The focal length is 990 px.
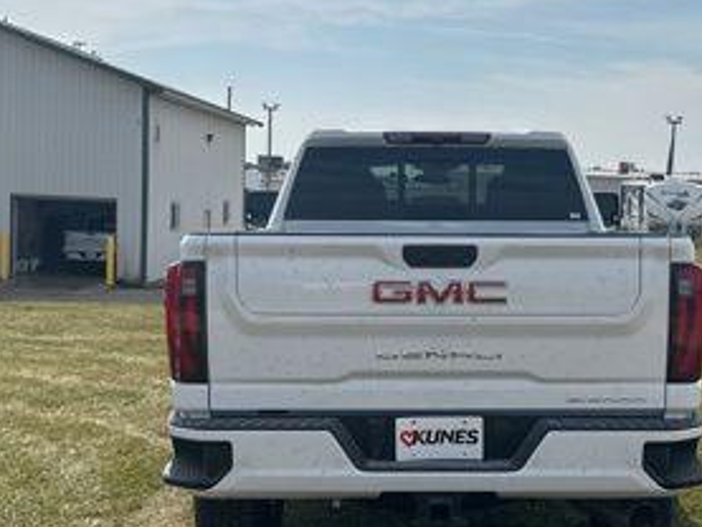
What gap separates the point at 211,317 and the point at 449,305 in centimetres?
92

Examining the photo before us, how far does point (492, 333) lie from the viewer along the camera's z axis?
3.81 metres

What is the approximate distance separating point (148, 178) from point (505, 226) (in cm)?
1818

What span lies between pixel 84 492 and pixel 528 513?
2787 millimetres

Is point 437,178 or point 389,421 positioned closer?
point 389,421

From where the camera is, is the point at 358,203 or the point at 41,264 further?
the point at 41,264

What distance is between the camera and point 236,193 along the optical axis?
2971 centimetres

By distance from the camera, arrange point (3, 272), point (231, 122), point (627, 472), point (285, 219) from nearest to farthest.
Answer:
point (627, 472) < point (285, 219) < point (3, 272) < point (231, 122)

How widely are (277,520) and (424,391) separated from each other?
57.4 inches

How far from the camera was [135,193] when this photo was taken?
75.3 ft

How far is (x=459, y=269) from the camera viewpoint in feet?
12.5

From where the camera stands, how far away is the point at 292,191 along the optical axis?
5758 millimetres

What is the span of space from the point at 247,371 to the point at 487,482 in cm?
103

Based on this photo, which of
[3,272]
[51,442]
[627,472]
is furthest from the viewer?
[3,272]

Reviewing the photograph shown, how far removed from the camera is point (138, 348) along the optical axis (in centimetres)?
1289

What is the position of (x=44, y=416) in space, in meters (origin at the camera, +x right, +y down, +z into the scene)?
(-2.54, 1.29, 8.62)

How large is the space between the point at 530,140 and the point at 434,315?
7.29 feet

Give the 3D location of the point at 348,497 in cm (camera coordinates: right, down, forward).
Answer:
(0, 91, 384)

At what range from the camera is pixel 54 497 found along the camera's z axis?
6309mm

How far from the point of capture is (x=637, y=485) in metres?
3.73

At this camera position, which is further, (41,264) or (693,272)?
(41,264)

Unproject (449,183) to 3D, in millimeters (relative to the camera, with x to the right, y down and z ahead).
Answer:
(586, -466, 5793)

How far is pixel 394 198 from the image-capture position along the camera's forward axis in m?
5.77
